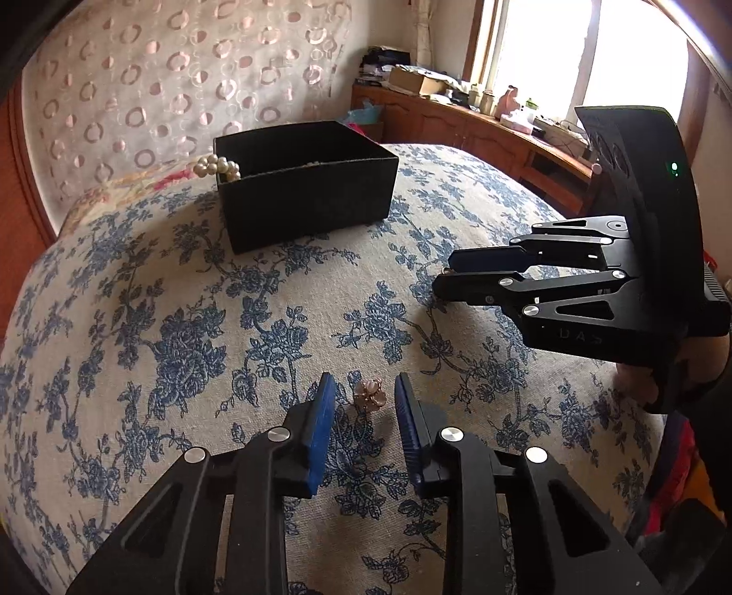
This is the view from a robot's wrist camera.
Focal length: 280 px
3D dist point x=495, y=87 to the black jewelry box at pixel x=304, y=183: 207.0 cm
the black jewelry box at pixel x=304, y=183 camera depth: 16.5 cm
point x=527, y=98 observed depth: 103.3 cm
